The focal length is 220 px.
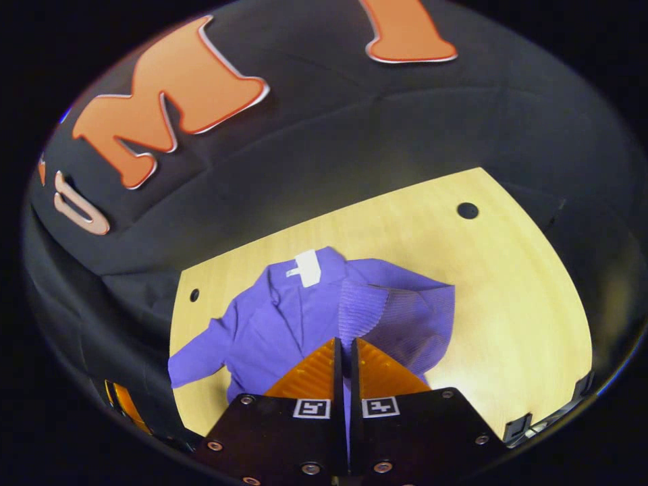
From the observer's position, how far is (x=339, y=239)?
1.725 feet

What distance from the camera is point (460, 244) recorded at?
390mm

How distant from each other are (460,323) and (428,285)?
0.102 m

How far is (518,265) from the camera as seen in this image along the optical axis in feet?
0.987

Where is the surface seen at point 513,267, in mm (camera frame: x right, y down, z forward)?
(372, 52, 304)

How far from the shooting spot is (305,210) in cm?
55.1

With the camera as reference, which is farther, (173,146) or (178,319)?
(178,319)

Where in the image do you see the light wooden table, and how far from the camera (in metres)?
[512,297], 0.273 metres

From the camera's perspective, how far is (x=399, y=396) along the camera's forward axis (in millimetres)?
63

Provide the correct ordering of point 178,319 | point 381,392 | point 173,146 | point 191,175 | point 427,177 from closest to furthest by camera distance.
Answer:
1. point 381,392
2. point 173,146
3. point 191,175
4. point 427,177
5. point 178,319

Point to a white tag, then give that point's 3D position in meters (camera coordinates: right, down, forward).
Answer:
[308, 267], at (-0.037, 0.064, 0.491)

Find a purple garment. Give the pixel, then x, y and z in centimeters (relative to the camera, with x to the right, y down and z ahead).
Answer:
(283, 325), at (-8.4, 18.9, 41.0)

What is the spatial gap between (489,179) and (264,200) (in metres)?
0.608

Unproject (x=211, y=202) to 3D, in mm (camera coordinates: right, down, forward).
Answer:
(-253, -105, 433)

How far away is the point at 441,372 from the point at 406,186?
50.0 centimetres

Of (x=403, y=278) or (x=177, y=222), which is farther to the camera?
(x=177, y=222)

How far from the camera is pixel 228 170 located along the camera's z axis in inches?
14.33

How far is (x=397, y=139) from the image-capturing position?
0.365 metres

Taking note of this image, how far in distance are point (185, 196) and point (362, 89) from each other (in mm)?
412

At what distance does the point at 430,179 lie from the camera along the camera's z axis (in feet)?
1.700
